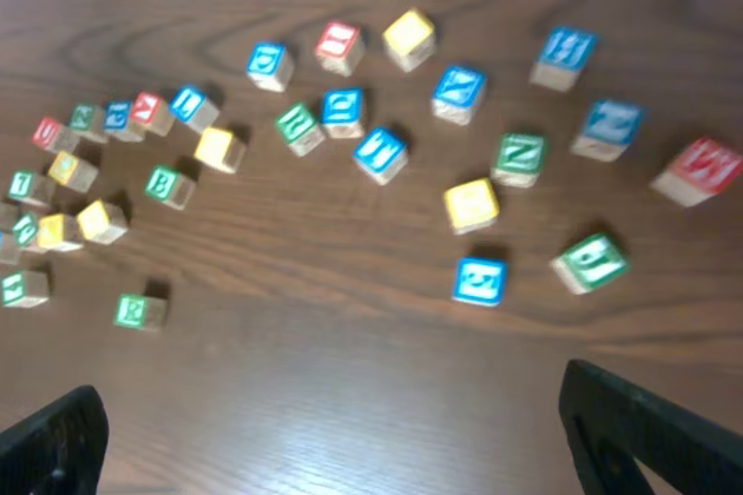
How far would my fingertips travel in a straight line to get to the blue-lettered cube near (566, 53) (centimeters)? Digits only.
35.4
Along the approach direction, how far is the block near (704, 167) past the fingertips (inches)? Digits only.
8.7
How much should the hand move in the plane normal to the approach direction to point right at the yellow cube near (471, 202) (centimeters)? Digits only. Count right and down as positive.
11.3, 3.9
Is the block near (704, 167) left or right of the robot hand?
right
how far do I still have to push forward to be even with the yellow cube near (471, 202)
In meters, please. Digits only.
0.249
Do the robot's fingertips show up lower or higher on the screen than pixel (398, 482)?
higher
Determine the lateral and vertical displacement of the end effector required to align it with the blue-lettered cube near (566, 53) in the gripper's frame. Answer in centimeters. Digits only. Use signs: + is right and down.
18.5, -6.5
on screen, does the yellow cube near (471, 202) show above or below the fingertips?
above
